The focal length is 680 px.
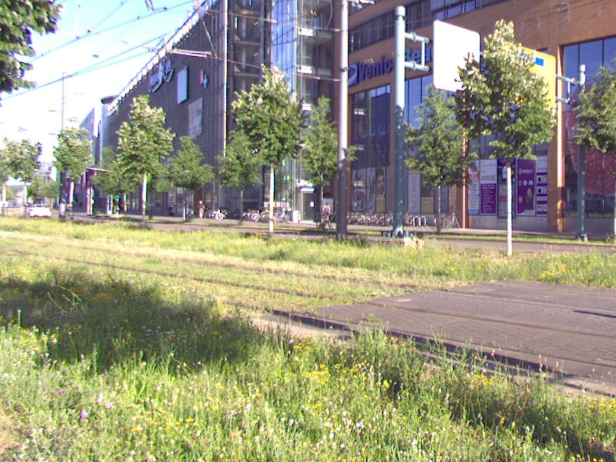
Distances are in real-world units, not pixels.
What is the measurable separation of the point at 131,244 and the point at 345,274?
45.2ft

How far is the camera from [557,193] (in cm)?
3645

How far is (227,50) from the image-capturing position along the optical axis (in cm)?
7433

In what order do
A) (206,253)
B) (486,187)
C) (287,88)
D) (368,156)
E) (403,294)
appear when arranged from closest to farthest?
(403,294), (206,253), (287,88), (486,187), (368,156)

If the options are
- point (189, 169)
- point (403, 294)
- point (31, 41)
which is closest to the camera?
point (31, 41)

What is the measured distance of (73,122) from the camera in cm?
4418

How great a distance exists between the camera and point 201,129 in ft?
257

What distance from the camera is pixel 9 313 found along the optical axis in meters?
8.62

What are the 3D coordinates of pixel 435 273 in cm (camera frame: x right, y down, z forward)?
(299, 98, 1566)

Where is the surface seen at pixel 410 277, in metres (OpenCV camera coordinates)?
(2.35, 1.04, 15.48)

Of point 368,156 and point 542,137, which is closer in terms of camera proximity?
point 542,137

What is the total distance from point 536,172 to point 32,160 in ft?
118

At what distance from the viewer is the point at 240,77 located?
69794 mm

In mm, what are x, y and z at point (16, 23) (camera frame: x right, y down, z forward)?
(-3576, -2545, 9195)

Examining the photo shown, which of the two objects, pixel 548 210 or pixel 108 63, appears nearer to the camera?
pixel 108 63

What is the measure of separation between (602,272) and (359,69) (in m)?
42.0

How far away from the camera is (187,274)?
55.6ft

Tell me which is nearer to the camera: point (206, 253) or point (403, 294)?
point (403, 294)

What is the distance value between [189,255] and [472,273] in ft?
36.0

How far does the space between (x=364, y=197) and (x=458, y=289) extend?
41688 mm

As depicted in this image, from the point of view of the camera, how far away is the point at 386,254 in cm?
1808

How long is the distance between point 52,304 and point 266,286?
194 inches

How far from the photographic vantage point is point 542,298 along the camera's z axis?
1149 centimetres
